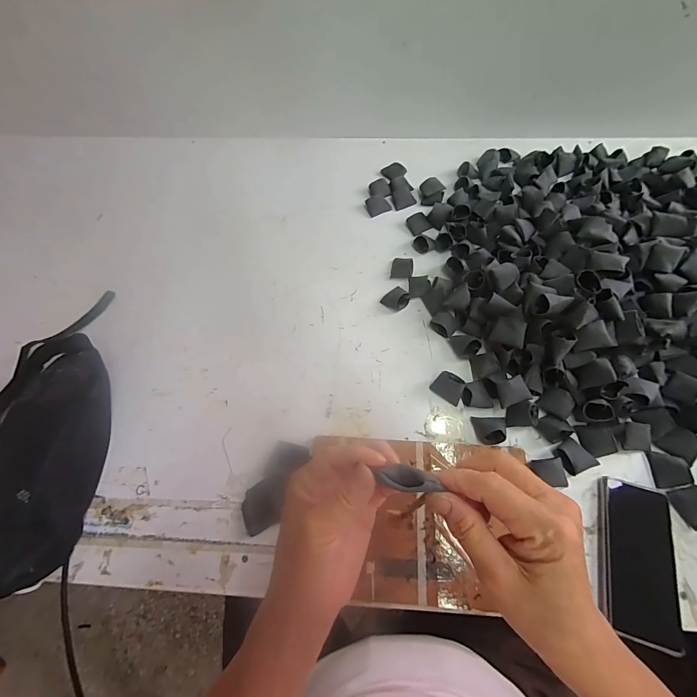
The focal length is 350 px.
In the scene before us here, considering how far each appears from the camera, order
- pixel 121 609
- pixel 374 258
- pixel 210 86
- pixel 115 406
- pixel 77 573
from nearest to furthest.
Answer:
pixel 77 573, pixel 115 406, pixel 374 258, pixel 210 86, pixel 121 609

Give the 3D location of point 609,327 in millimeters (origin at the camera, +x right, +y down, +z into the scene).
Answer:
(354, -28, 477)

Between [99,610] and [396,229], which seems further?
[99,610]

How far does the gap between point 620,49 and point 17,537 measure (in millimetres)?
1286

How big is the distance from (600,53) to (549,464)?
884 millimetres

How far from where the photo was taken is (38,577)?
0.392m

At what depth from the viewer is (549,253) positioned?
1.878ft

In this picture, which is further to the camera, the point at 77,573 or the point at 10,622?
the point at 10,622

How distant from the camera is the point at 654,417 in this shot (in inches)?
18.39

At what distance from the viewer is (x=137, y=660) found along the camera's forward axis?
1014 mm

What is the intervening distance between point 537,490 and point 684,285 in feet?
1.624

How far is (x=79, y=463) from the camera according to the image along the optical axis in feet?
1.470

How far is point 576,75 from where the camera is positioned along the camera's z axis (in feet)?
2.649

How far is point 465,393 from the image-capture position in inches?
19.58

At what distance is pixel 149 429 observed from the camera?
0.502m

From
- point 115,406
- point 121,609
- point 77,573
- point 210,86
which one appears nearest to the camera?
point 77,573

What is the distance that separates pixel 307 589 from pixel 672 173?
88.4 cm

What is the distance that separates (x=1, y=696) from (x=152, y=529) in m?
1.223

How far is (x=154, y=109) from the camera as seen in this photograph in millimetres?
1051

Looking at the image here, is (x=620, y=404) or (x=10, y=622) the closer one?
(x=620, y=404)

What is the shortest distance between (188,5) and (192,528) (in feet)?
3.777

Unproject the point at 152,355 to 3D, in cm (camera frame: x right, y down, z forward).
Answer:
(-30.8, 1.0, 55.1)

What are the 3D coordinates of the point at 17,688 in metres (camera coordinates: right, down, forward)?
(-0.964, 0.989, 1.022)
